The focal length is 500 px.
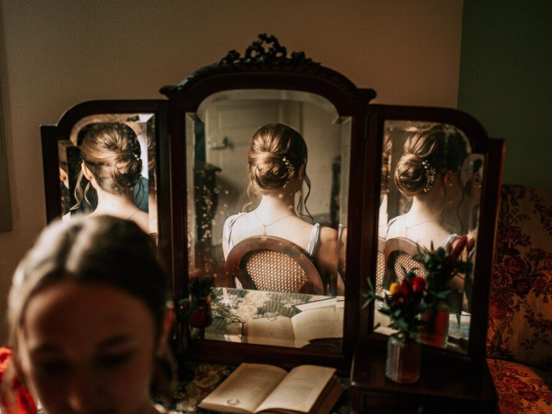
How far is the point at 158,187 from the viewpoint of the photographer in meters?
1.27

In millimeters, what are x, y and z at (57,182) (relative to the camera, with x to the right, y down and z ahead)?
(-558, -62, 1275)

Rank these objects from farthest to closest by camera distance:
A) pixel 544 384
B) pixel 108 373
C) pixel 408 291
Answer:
pixel 544 384, pixel 408 291, pixel 108 373

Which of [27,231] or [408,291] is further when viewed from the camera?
[27,231]

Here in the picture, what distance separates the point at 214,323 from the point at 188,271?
0.16 m

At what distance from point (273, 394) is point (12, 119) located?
126 cm

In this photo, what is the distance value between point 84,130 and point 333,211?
65 centimetres

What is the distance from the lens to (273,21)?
1835 mm

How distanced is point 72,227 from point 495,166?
0.92 meters

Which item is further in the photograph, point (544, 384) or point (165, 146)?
point (544, 384)

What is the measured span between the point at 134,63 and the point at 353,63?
2.66 feet

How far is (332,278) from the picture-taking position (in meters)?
1.28

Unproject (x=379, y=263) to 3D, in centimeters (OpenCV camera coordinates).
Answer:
(25, 14, 123)

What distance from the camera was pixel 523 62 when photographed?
184 cm

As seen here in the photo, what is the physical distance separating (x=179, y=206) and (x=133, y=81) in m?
0.73

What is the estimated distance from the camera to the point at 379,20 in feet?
6.20

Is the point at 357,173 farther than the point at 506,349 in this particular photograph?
No

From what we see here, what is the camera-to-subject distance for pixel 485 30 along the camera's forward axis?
1.91 meters

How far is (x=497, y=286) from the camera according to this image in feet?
5.62

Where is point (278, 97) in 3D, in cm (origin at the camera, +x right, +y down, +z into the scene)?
(1, -26, 122)

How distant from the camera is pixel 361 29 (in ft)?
6.20

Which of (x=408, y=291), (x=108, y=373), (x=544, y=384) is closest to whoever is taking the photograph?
(x=108, y=373)

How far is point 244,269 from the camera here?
134 centimetres
